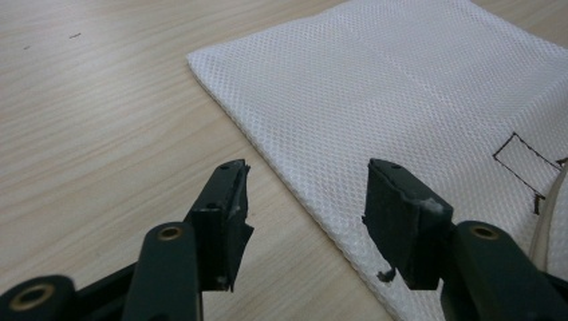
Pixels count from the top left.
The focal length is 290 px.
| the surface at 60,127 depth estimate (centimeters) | 17.4 |
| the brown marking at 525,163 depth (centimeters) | 19.3 |
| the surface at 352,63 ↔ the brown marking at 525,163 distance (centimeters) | 14.0 |
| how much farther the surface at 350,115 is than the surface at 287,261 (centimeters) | 6.0 |
